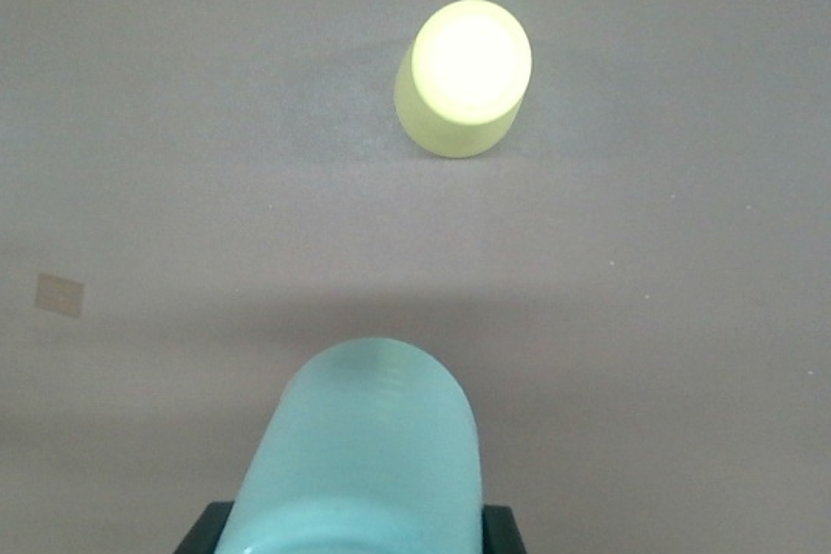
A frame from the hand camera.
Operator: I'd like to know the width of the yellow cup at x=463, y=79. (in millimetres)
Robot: 58 millimetres
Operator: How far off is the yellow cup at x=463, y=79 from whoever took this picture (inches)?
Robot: 11.1 inches
